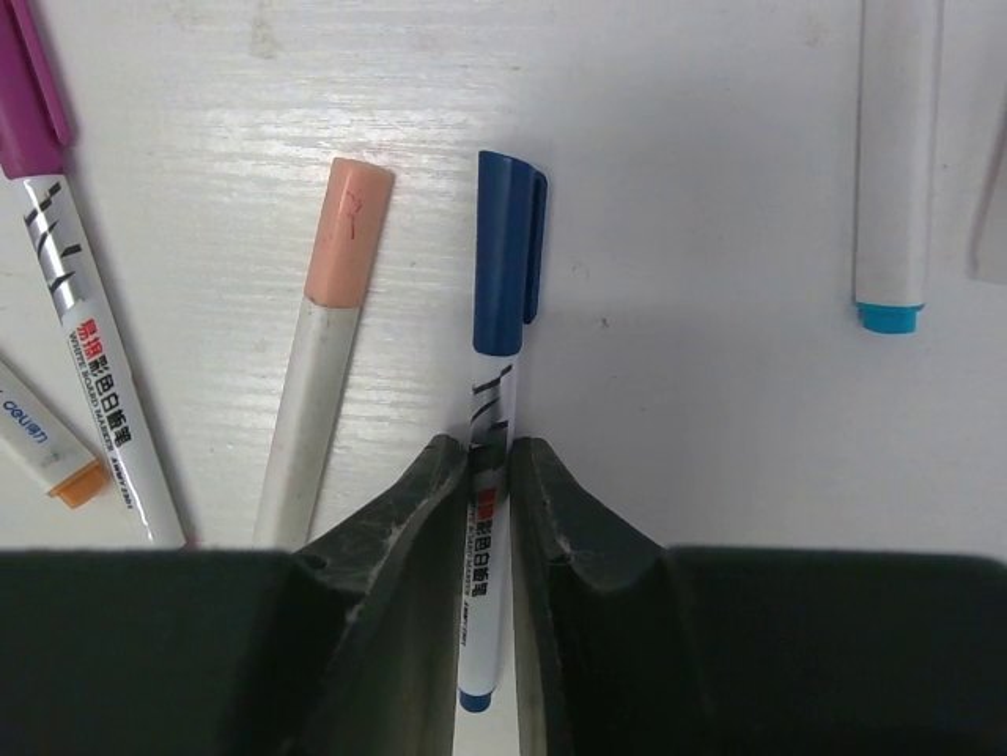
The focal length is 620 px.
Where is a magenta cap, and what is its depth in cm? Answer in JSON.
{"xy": [36, 133], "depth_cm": 12.7}
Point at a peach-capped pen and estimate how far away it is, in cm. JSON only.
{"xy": [357, 192], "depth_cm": 12.7}
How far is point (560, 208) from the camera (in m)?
0.133
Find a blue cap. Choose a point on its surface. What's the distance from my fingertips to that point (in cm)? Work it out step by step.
Where the fingertips would meet: at (489, 450), depth ≈ 14.9 cm
Blue cap: at (512, 188), depth ≈ 12.3 cm
Forward = object depth - fingertip depth = 12.3 - 14.9 = -2.6 cm
Right of the fingertips ≈ 0.5 cm
Down from the fingertips ≈ -5.5 cm
Distance = √(forward² + right² + down²) = √((-2.6)² + 0.5² + (-5.5)²) = 6.1 cm
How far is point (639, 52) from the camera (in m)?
0.123
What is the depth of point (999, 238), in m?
0.127
